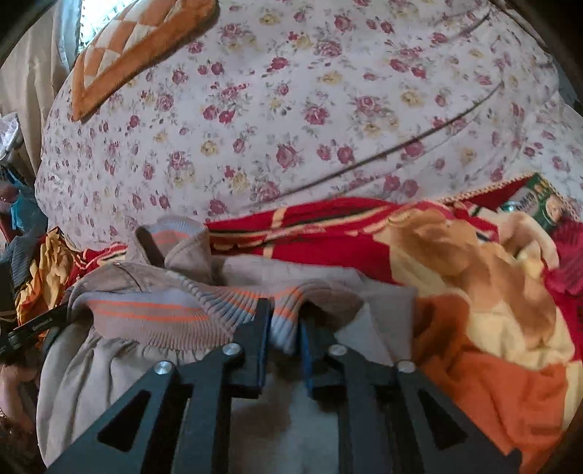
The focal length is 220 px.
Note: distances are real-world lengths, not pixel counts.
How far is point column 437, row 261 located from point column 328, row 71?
248 mm

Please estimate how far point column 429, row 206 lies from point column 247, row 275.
185 mm

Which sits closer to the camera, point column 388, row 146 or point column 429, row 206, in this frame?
Point column 429, row 206

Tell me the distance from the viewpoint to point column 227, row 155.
257 mm

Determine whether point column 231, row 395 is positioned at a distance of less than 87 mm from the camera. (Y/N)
Y

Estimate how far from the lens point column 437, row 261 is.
148 mm

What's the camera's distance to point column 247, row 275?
203 mm

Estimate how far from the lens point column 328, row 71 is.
208 mm

